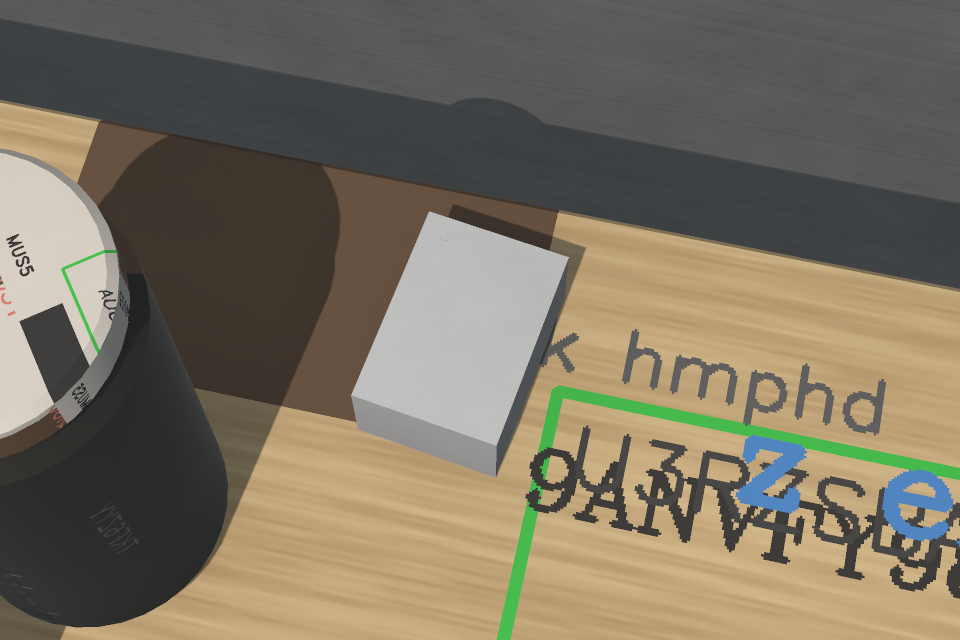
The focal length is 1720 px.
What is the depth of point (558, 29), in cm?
87.2
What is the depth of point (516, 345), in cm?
45.2
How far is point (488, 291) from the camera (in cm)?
45.8
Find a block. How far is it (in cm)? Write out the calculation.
Position in the image: (460, 343)
Endpoints: (418, 450), (500, 235)
Span in pixels = sqrt((500 - 418)**2 + (450 - 235)**2) = 230 px
True span ~ 6.2 cm
Depth = focal length * true span / span in pixels = 1720 * 6.2 / 230 = 46.4 cm
